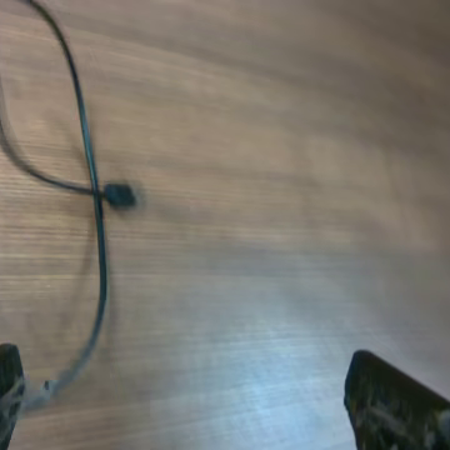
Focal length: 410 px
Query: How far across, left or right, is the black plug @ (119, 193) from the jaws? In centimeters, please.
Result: 4.2 left
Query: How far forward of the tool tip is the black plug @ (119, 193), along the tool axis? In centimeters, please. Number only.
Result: 15.2
